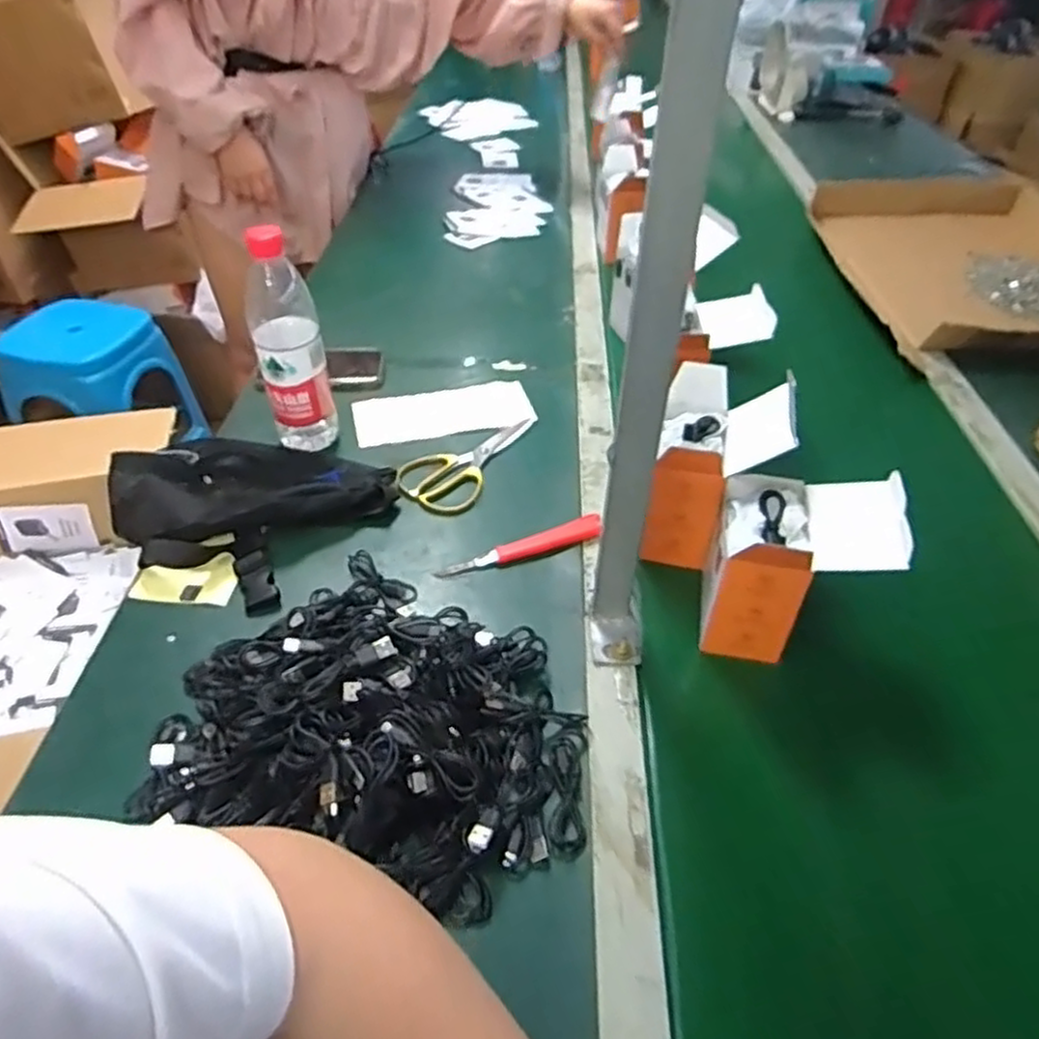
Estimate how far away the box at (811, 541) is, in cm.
58.1
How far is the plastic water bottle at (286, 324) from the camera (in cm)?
71.9
